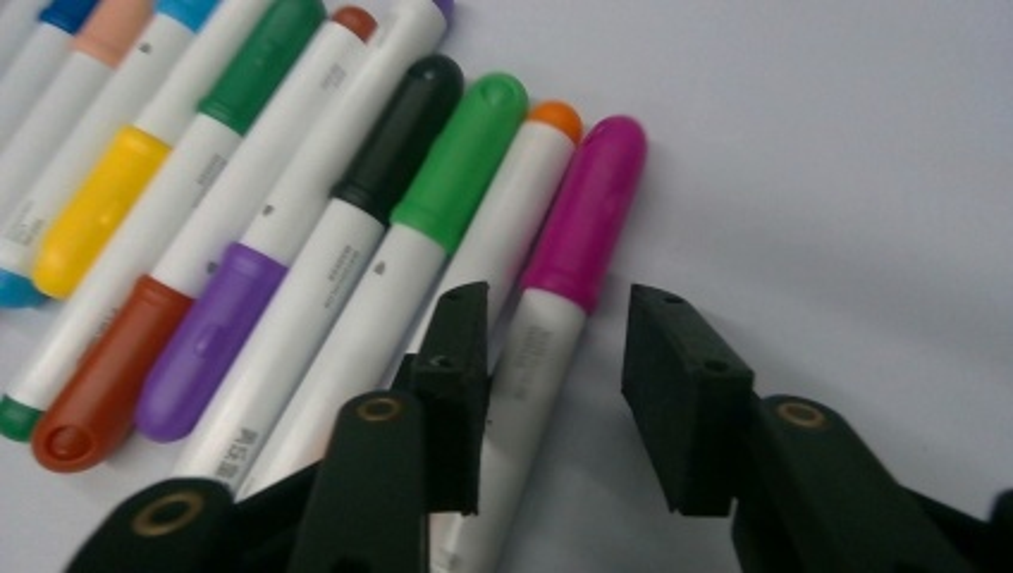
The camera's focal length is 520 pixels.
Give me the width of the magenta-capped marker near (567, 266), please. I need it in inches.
Around 0.6 in.
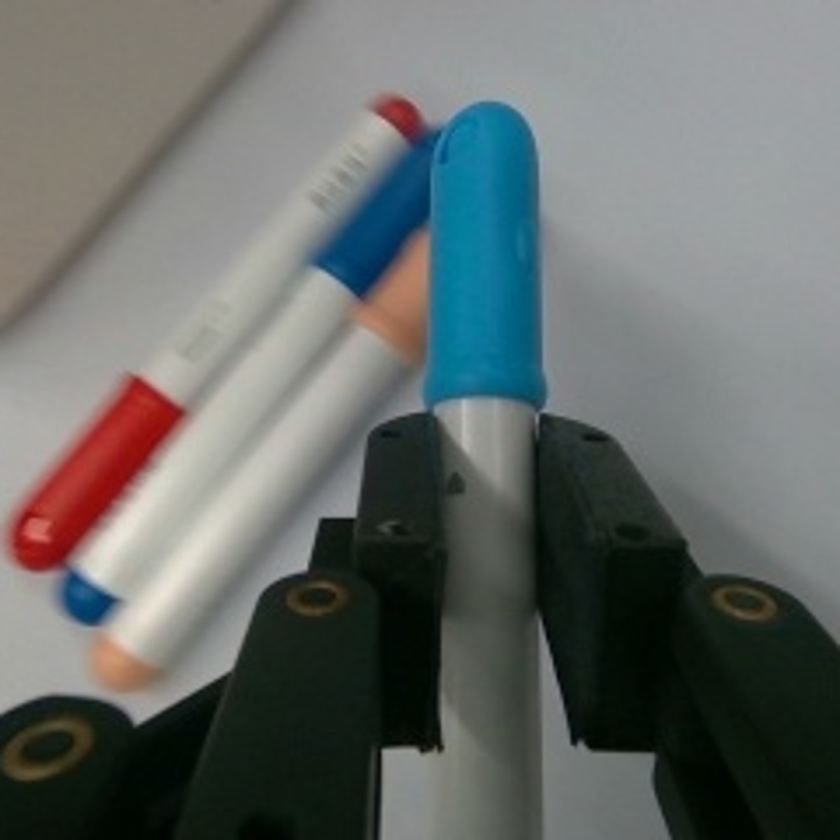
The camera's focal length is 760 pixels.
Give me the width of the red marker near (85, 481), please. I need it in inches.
Around 0.5 in.
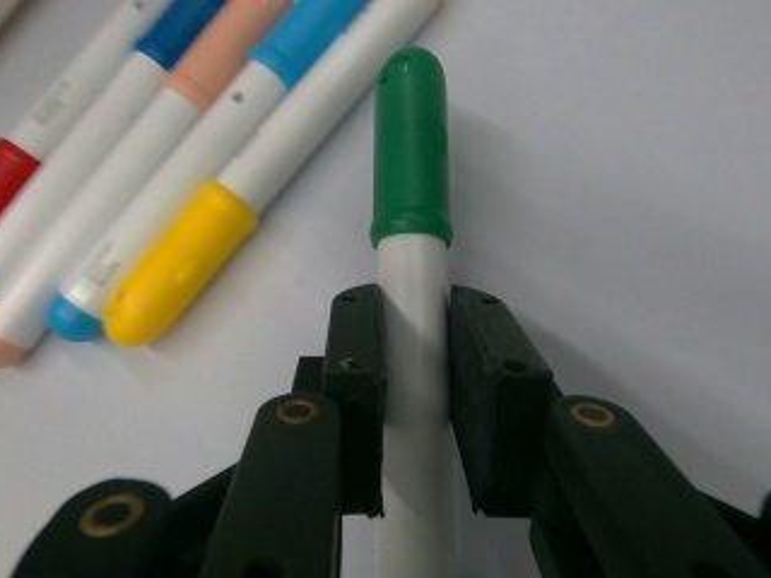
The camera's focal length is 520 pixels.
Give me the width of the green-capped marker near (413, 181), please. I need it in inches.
Around 0.6 in.
